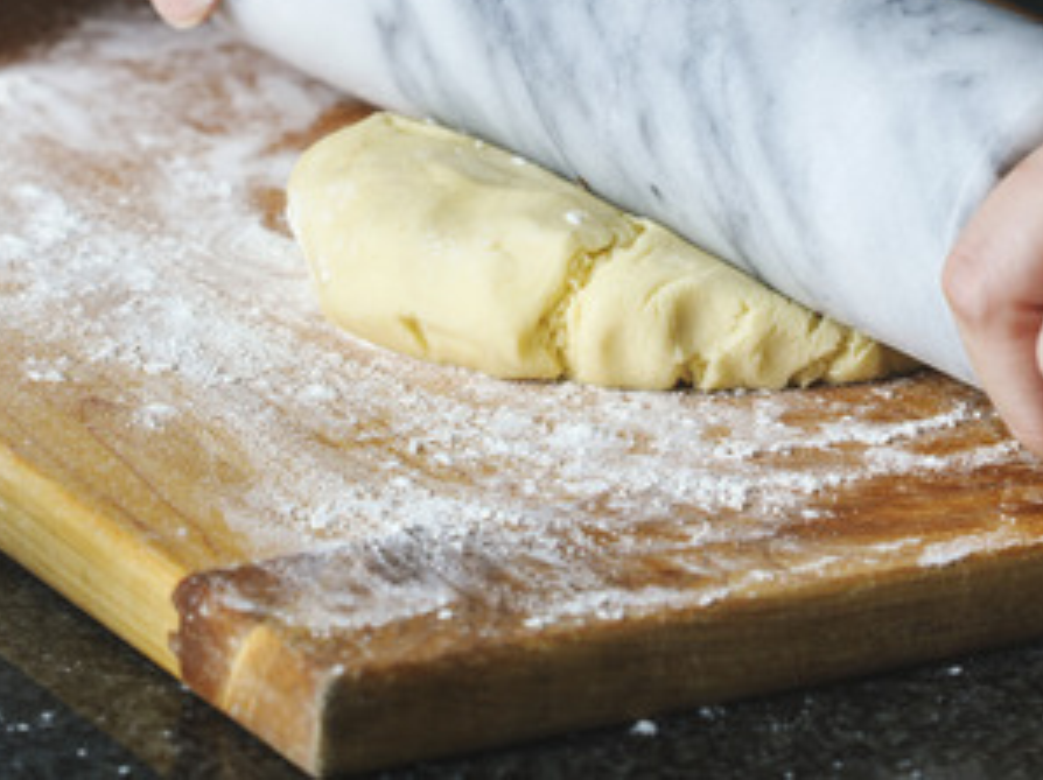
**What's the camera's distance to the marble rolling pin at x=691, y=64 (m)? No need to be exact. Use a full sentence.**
The photo places the marble rolling pin at x=691, y=64 at a depth of 0.88 m.

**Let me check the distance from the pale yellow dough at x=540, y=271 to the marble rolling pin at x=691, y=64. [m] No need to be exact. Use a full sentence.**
The direct distance between the pale yellow dough at x=540, y=271 and the marble rolling pin at x=691, y=64 works out to 0.05 m.

